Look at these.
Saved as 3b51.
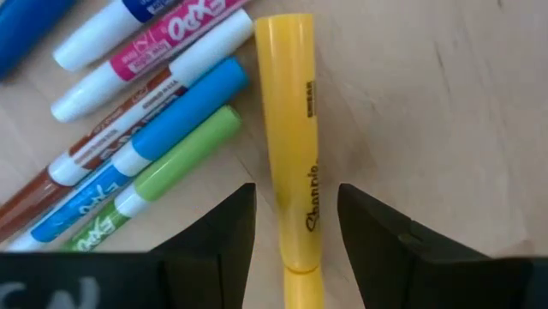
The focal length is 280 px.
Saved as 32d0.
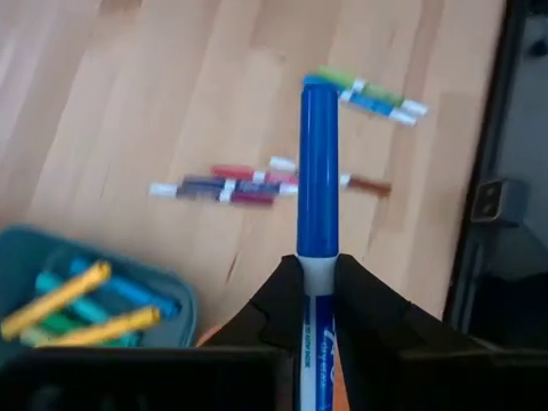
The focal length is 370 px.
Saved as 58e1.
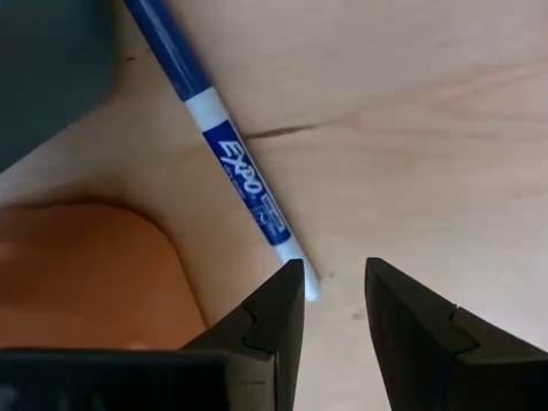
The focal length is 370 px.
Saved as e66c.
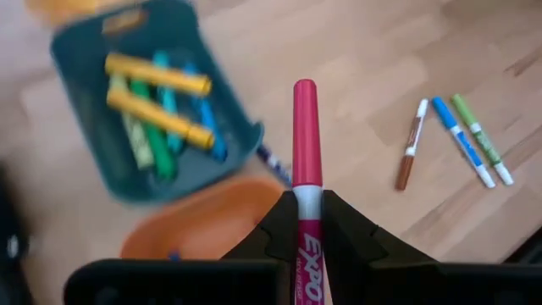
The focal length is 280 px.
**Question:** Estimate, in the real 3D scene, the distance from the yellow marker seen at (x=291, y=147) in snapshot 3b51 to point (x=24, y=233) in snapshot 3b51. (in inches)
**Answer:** around 5.0 in

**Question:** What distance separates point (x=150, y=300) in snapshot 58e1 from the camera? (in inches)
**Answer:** around 5.1 in

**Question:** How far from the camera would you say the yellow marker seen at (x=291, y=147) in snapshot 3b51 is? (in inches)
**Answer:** around 3.7 in

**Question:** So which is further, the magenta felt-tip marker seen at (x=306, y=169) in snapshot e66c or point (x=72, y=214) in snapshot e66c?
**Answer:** point (x=72, y=214) in snapshot e66c

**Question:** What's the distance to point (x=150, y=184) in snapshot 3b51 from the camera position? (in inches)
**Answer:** around 4.5 in

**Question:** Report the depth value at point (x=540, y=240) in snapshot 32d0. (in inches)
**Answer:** around 16.3 in

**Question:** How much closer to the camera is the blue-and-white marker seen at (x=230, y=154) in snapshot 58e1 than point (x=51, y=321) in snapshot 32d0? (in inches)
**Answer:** 9.8 in

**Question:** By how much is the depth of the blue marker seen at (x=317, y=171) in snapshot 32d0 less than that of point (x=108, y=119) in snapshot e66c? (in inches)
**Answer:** 7.8 in

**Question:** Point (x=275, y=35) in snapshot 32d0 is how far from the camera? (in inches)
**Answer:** around 17.4 in

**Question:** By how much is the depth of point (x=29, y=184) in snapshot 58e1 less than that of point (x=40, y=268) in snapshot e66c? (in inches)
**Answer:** 4.2 in

